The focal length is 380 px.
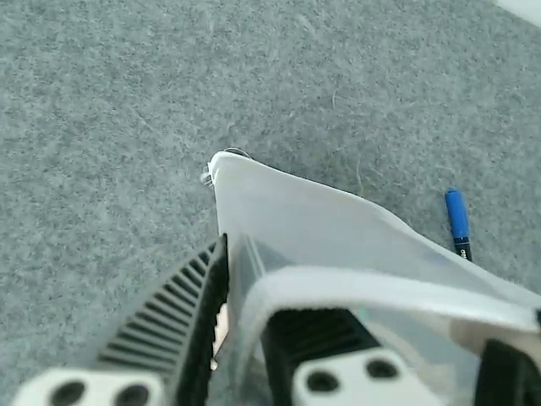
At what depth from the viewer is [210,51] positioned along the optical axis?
0.305 m

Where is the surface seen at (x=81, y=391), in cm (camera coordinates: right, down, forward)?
(-3.5, 3.4, 7.1)

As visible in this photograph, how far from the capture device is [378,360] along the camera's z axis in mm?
80

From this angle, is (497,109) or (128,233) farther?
(497,109)

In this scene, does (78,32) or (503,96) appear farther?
(503,96)

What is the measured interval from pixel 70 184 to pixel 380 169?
236 mm

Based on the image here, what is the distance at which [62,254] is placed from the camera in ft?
0.819

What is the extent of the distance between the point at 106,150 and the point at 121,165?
0.014 m

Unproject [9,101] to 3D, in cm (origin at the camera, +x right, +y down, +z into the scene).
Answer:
(-17.8, -7.1, 26.1)

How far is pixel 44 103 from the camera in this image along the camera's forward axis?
0.266 metres

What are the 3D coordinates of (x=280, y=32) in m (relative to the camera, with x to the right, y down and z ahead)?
(0.008, -0.146, 0.323)

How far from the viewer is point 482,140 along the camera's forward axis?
0.351 metres

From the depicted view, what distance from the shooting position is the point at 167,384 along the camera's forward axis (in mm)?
77

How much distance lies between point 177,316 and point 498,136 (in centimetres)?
36.2

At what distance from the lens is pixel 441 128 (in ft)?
1.126

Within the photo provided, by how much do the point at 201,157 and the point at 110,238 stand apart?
85 mm

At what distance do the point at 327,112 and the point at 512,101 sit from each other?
196mm

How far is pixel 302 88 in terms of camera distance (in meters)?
0.318

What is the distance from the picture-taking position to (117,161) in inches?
10.62

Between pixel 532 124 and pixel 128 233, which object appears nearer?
pixel 128 233

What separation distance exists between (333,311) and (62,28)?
293mm
